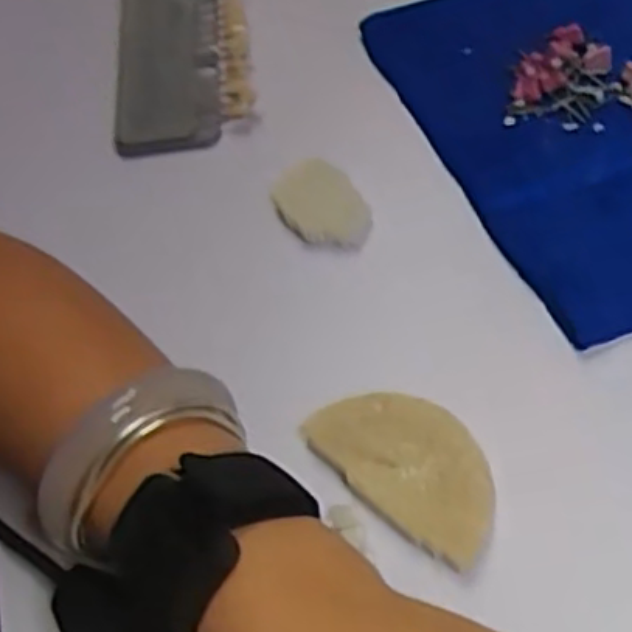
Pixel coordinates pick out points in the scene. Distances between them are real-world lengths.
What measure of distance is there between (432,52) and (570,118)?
0.272 ft

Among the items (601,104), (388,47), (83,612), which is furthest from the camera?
(388,47)

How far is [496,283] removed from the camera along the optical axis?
59.2 centimetres

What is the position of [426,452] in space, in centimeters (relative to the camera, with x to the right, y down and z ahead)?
(3.9, 4.9, 33.0)

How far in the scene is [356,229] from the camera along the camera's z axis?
0.399 m

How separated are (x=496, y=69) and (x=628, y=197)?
10.2 centimetres

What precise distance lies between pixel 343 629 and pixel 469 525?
92mm

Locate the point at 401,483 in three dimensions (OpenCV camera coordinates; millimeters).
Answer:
(30, 59, 328)

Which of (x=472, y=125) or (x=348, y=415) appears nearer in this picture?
(x=348, y=415)

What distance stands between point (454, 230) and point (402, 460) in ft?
0.958

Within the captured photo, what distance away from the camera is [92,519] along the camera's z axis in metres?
0.281

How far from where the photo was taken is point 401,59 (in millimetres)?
463

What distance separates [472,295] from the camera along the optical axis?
1.964ft

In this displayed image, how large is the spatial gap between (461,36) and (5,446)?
29.0 centimetres

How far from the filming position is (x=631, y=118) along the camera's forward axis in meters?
0.418

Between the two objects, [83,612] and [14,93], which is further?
[14,93]

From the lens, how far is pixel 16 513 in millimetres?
347

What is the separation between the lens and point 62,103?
0.583 metres

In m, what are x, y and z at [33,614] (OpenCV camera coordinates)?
(-0.097, 0.102, 0.330)

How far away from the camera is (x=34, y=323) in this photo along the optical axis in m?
0.315

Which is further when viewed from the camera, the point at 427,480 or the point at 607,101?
the point at 607,101

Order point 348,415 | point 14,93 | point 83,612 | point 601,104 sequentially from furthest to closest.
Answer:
point 14,93 → point 601,104 → point 348,415 → point 83,612

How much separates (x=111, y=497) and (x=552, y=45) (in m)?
0.296
